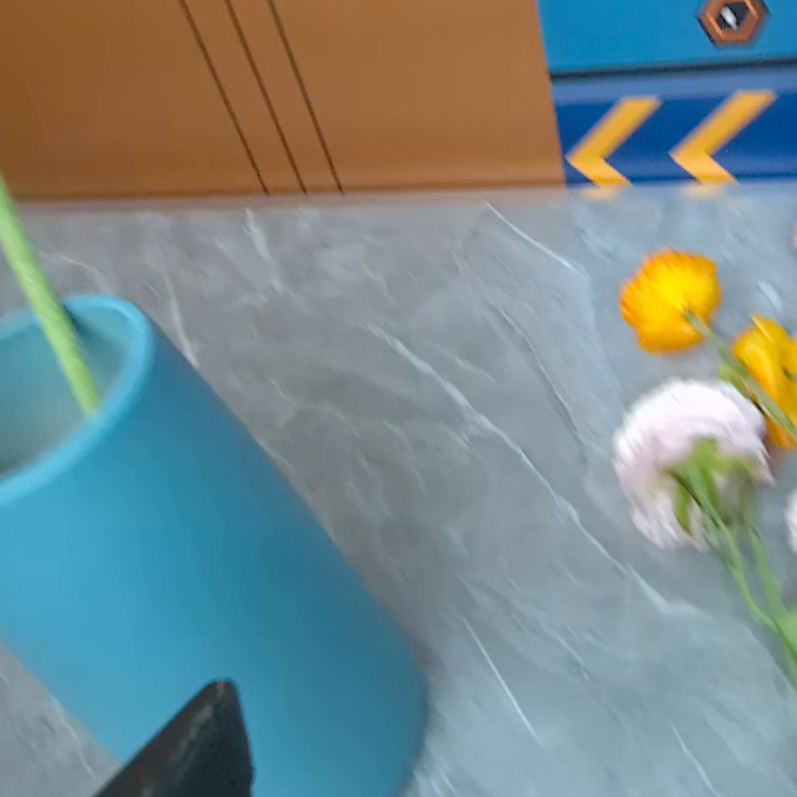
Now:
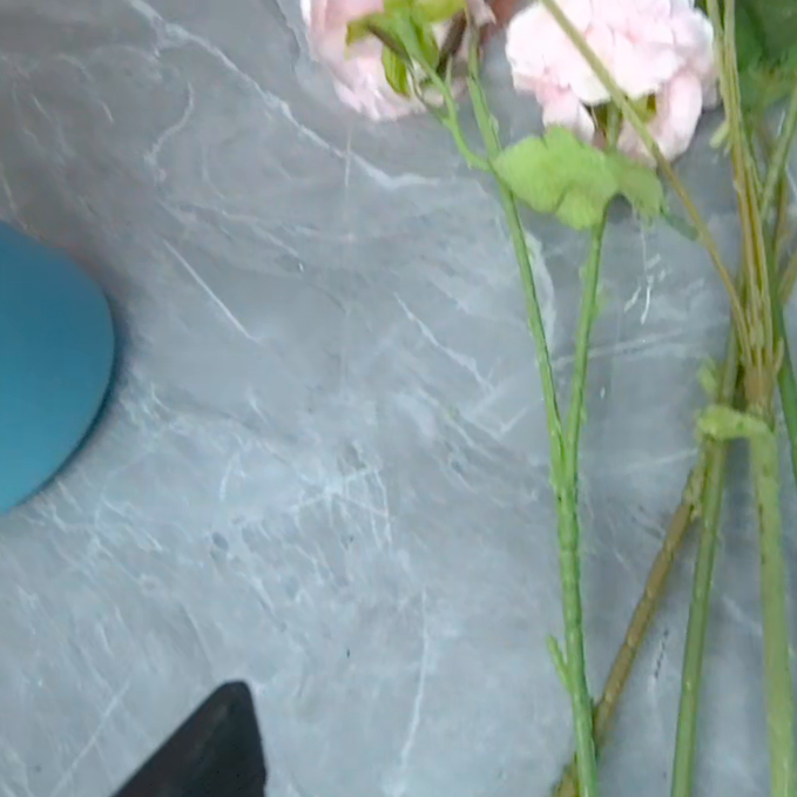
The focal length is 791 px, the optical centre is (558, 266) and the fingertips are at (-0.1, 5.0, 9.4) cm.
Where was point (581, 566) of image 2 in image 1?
out of view
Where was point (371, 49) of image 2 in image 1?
[668, 488]
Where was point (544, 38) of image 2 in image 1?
out of view
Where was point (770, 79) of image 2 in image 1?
out of view
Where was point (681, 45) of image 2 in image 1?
out of view
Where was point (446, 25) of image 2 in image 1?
[729, 477]
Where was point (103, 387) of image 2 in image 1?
[409, 758]
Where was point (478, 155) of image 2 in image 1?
[764, 611]
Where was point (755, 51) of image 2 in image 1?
out of view
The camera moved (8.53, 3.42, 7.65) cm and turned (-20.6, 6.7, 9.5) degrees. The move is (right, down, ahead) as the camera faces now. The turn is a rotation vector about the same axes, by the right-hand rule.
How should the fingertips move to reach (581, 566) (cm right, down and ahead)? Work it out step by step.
Match in image 1: out of view, so can't triangulate
Depth by eye: about 24.4 cm
Right of the camera: about 0.7 cm
Down from the camera: about 8.7 cm
From the fingertips = (right, down, depth) - fingertips = (0.7, 8.7, 24.4) - (-0.1, 5.0, 9.4) = (0.8, 3.7, 15.0) cm
Between the fingers? no
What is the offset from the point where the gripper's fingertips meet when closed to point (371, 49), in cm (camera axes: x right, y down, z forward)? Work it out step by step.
Match in image 1: (668, 488)
Lens distortion: small
With the camera's turn undone = (668, 488) rotated by (20.6, -6.7, -9.5) degrees = (583, 185)
Disparity in x = 583 - 371 = 212 px
Pixels from centre = 583 - 558 = 25 px
Depth = (focal length * move right - pixels from centre * move ahead) / disparity = (791 * 8.53 - 25 * 7.65) / 212 = (6747.23 - 191.25) / 212 = 6555.98 / 212 = 30.9 cm
Right of the camera: about -7.3 cm
Down from the camera: about -7.9 cm
From the fingertips = (right, down, depth) - fingertips = (-7.3, -7.9, 30.9) - (-0.1, 5.0, 9.4) = (-7.2, -12.9, 21.5) cm
Between the fingers? no
